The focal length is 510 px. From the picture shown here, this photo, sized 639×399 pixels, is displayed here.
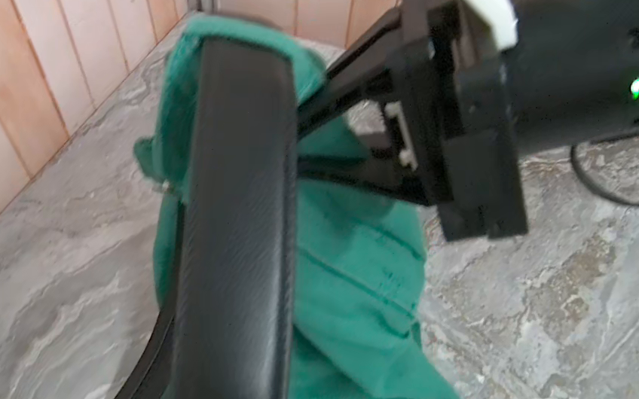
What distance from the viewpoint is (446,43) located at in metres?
0.19

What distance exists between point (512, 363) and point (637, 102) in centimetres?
27.9

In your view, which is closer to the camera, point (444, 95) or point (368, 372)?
point (444, 95)

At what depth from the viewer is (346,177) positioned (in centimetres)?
22.3

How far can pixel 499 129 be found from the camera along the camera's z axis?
0.553ft

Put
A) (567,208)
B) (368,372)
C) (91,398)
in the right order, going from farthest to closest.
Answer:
(567,208) > (91,398) > (368,372)

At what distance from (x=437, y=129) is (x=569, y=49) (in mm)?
44

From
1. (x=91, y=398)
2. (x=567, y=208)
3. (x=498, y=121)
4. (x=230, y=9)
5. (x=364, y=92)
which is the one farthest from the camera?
(x=230, y=9)

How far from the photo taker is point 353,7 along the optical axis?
638mm

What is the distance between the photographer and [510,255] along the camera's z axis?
0.48 meters

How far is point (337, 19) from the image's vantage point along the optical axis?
0.65m

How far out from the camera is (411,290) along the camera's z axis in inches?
10.37

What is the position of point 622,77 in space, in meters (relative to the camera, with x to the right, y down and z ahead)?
(0.092, -0.035, 0.179)

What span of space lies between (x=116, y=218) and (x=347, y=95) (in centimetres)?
33.0

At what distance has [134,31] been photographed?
56.9cm

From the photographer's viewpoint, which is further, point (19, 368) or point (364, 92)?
point (19, 368)

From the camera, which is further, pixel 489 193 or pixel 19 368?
pixel 19 368

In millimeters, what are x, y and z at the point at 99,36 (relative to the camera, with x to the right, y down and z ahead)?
(-237, -163, 516)

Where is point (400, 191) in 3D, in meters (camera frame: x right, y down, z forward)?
(0.031, -0.002, 0.214)

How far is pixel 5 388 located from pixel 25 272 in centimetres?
9.9

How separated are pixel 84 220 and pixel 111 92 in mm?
173

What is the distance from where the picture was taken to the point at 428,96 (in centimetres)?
18.6

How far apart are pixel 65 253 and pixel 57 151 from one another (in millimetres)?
127
